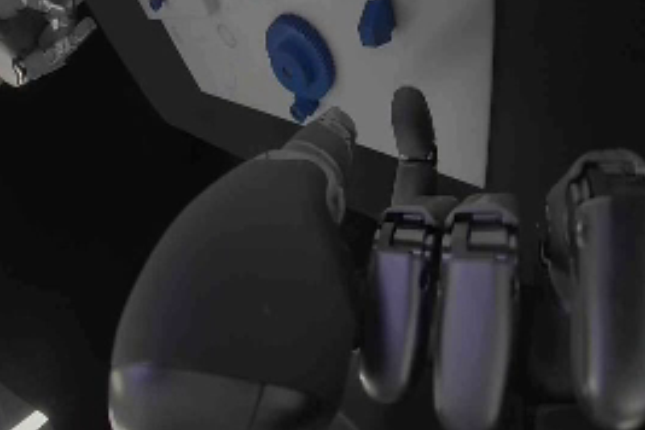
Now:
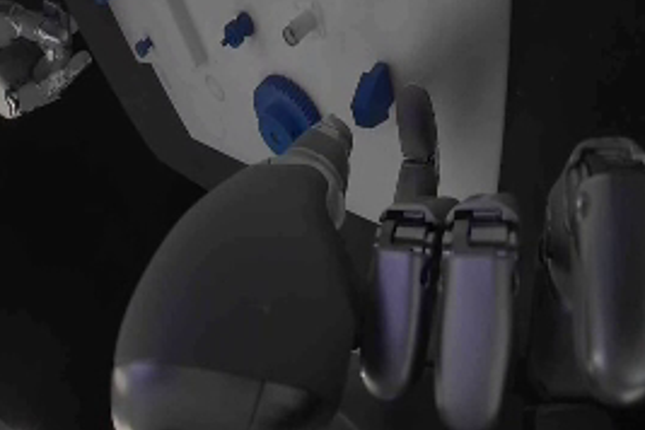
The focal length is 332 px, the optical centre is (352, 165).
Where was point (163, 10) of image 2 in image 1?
out of view
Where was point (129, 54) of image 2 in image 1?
[139, 12]
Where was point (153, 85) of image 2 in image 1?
[162, 42]
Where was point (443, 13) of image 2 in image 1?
out of view
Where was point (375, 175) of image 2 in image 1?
[380, 101]
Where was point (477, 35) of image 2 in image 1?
out of view
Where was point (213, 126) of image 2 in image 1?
[224, 75]
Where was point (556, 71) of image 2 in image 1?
out of view
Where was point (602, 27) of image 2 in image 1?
out of view
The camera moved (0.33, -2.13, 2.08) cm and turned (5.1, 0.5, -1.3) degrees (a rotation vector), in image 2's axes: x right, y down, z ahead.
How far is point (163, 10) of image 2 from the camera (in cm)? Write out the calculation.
Match in image 1: out of view, so can't triangulate
Estimated depth ≈ 23.6 cm
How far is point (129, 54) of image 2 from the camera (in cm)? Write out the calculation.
Match in image 1: (139, 12)
Lens distortion: too large to triangulate
Estimated depth ≈ 42.0 cm
